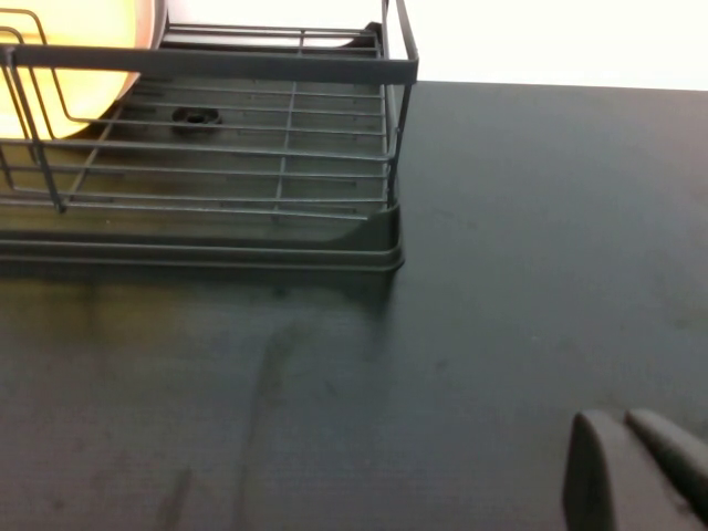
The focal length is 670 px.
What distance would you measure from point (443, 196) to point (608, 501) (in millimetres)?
410

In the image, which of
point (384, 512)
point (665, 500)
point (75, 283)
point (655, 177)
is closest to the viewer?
point (665, 500)

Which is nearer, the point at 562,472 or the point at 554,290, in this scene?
the point at 562,472

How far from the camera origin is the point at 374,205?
1.452 feet

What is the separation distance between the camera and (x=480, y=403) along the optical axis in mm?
350

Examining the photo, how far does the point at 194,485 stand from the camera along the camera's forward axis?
309mm

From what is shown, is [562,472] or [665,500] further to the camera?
[562,472]

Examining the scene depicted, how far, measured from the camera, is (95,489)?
0.305m

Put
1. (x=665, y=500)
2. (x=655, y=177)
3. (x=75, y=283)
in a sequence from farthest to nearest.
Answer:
(x=655, y=177) → (x=75, y=283) → (x=665, y=500)

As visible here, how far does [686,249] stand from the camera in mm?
452

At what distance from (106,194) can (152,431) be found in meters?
0.180

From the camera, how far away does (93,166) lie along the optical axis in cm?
45.9

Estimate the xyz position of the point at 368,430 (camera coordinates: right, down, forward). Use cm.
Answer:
(0.9, 7.5, 33.4)

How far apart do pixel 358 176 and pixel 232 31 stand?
30.3 cm

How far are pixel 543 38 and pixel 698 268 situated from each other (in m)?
0.323

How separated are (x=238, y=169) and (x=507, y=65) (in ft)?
1.114

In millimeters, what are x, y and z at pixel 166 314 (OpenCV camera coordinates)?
(-106, 20, 386)

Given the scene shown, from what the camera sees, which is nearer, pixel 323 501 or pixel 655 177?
pixel 323 501

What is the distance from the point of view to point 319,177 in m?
0.464

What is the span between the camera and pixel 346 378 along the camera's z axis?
1.172ft

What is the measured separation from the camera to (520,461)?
0.326 m

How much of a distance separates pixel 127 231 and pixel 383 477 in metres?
0.228

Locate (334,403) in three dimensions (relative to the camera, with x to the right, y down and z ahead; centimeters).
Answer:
(-0.9, 6.4, 34.5)
